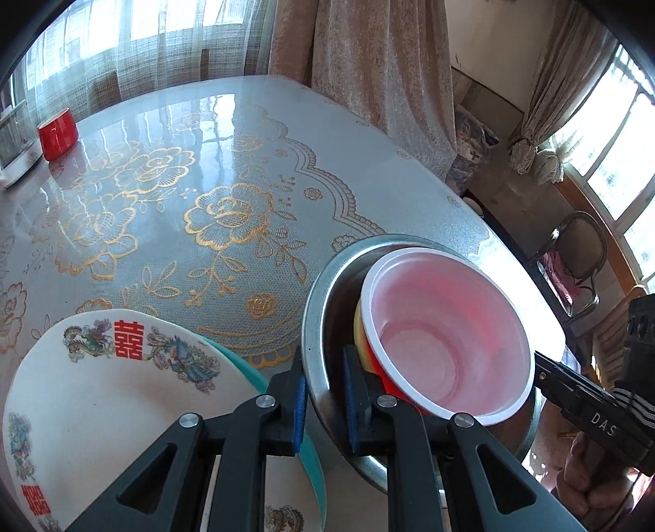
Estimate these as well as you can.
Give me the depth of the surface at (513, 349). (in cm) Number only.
12.7
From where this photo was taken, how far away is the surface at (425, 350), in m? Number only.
0.161
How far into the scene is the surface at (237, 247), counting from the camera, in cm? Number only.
20.5
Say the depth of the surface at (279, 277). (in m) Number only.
0.199
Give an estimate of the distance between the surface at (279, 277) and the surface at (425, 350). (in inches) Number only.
4.9
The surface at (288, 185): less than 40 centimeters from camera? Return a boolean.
True
